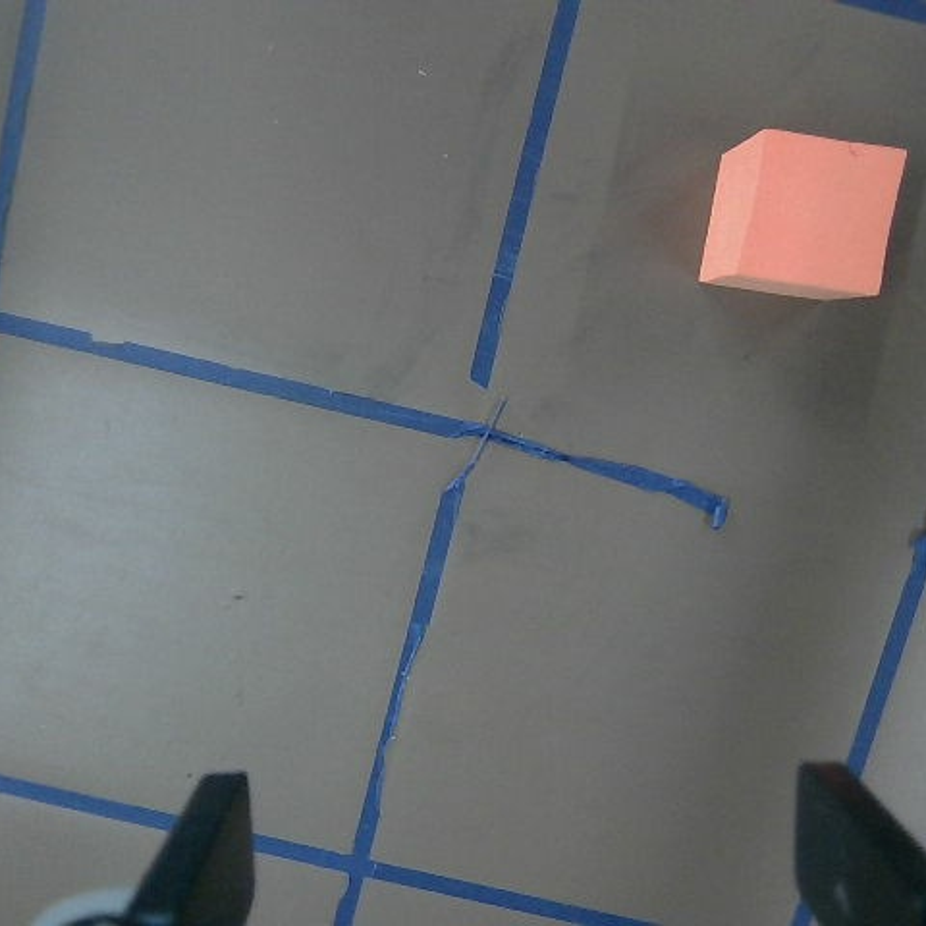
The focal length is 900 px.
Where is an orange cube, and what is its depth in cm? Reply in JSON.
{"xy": [801, 217], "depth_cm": 36.9}
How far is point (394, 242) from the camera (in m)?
0.430
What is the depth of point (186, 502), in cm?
45.1
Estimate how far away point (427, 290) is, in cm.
43.3
